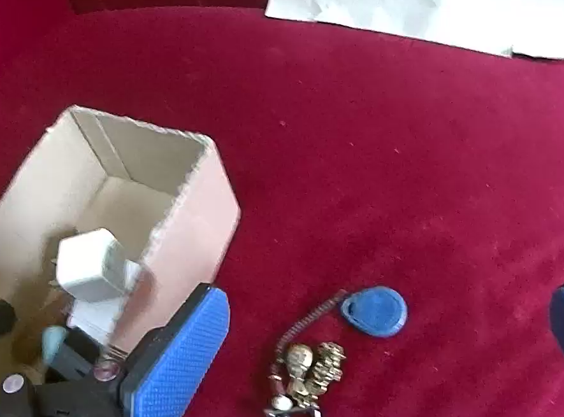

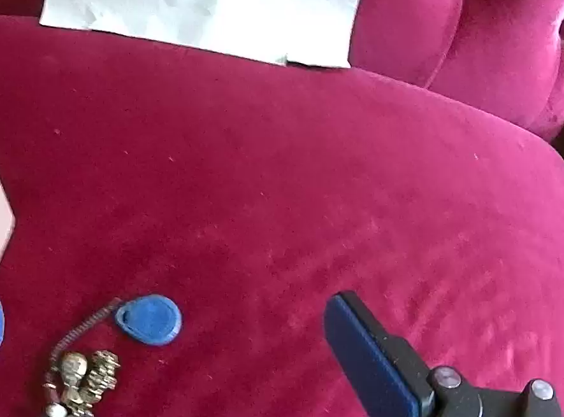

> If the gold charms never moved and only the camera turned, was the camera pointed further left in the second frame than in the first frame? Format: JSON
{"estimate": "no"}
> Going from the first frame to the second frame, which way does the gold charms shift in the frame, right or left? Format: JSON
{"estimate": "left"}
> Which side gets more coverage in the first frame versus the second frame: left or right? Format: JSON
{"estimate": "left"}
